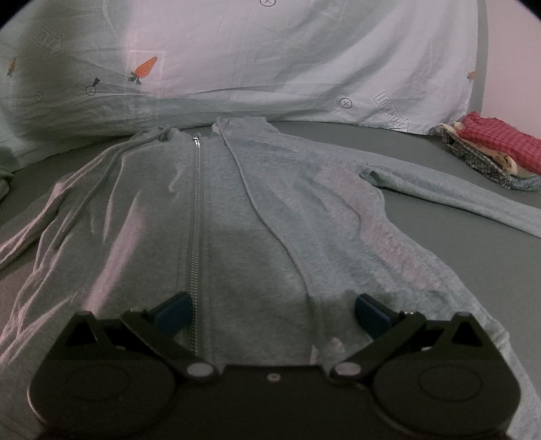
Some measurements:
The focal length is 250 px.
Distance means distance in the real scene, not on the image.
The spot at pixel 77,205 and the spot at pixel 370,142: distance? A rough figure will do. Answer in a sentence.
The spot at pixel 370,142 lies at a distance from the spot at pixel 77,205 of about 506 millimeters.
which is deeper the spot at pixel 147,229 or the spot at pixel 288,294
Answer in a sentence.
Measured from the camera, the farther of the spot at pixel 147,229 and the spot at pixel 288,294 is the spot at pixel 147,229.
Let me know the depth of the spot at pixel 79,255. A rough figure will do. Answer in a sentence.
The spot at pixel 79,255 has a depth from the camera of 187 millimeters.
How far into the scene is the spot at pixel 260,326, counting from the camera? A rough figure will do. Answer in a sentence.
Relative to the camera, the spot at pixel 260,326 sits at a depth of 154 millimeters.
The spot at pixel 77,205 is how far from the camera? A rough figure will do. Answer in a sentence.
The estimated depth of the spot at pixel 77,205 from the camera is 238 millimeters.
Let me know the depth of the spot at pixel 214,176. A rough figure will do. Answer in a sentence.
The spot at pixel 214,176 is at a depth of 294 millimeters.
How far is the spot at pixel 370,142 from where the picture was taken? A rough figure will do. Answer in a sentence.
Relative to the camera, the spot at pixel 370,142 sits at a depth of 453 millimeters.
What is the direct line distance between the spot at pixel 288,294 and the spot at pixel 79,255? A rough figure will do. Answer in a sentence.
The estimated distance from the spot at pixel 79,255 to the spot at pixel 288,294 is 201 millimeters.
